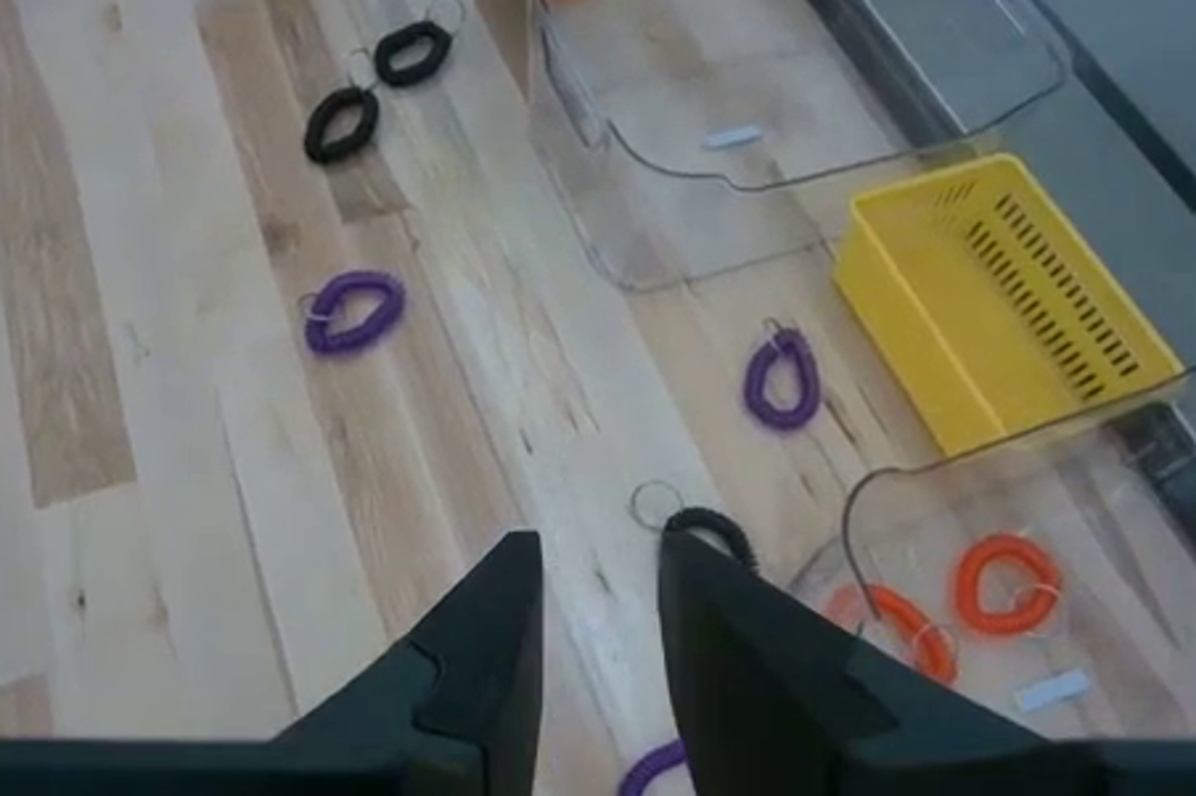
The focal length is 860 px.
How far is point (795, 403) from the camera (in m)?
0.45
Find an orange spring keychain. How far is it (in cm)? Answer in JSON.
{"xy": [914, 622], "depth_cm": 40.0}
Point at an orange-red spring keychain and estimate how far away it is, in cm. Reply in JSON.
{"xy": [1001, 546], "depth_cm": 42.0}
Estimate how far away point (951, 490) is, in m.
0.44
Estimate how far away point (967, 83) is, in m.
0.52
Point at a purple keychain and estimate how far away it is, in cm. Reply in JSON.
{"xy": [332, 342], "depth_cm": 43.7}
